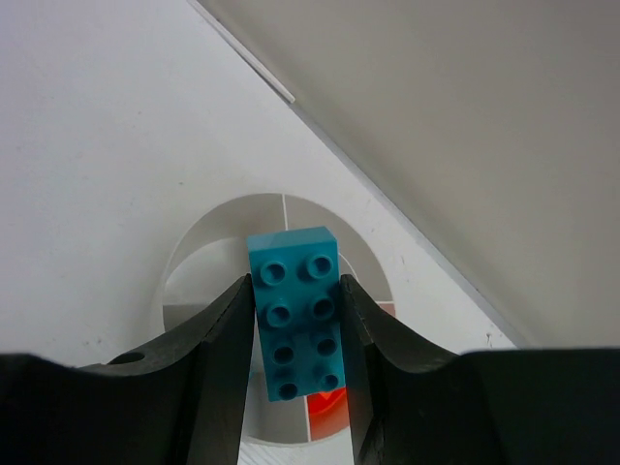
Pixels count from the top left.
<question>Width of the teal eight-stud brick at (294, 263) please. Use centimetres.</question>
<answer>2.8 centimetres</answer>
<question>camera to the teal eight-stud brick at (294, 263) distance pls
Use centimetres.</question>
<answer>12.9 centimetres</answer>
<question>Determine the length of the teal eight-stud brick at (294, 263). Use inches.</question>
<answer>2.4 inches</answer>
